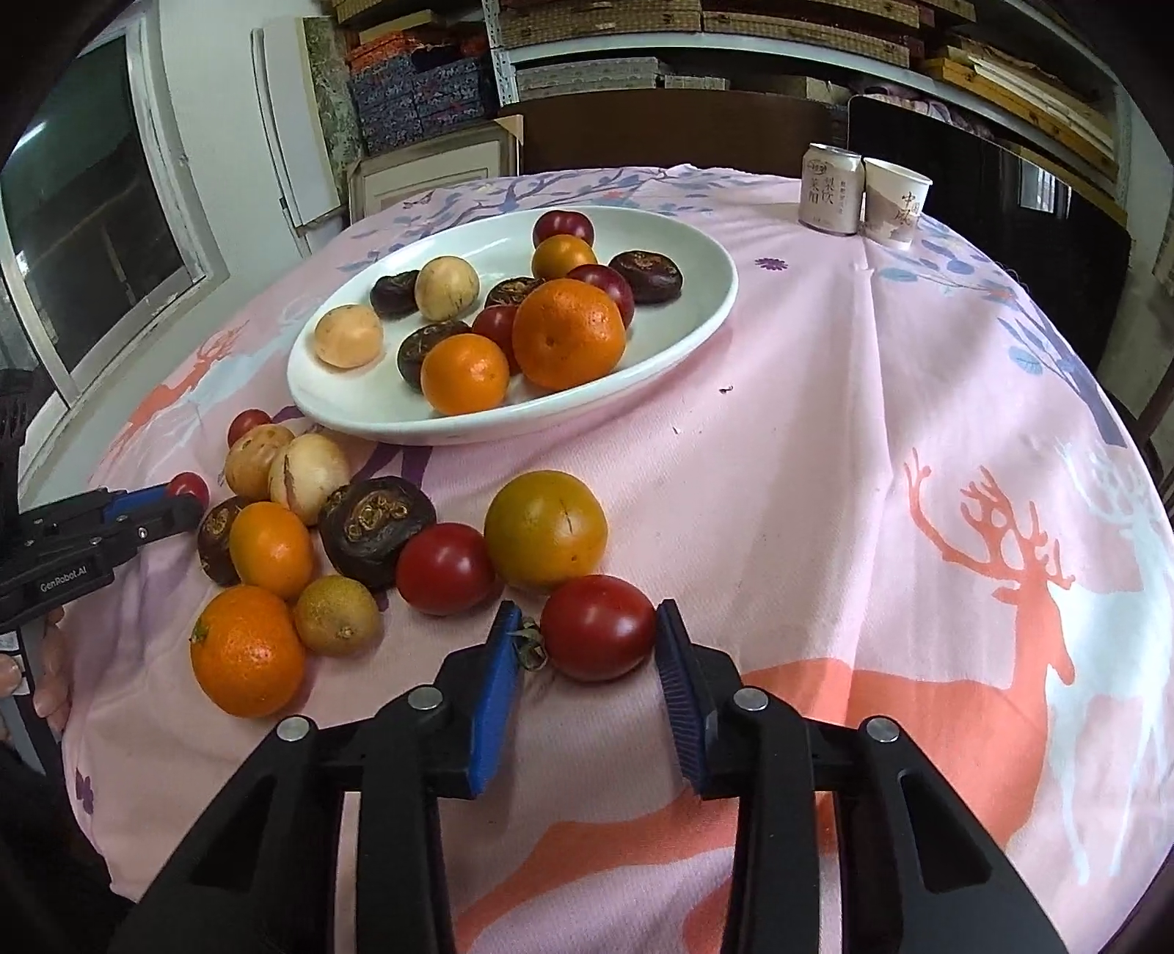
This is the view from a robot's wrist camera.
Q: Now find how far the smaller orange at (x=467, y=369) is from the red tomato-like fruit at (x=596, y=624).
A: 113 millimeters
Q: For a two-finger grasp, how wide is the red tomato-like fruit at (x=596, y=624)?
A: 29 millimeters
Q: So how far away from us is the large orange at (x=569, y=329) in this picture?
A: 161 millimeters
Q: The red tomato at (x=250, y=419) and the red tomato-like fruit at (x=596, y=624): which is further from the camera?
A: The red tomato
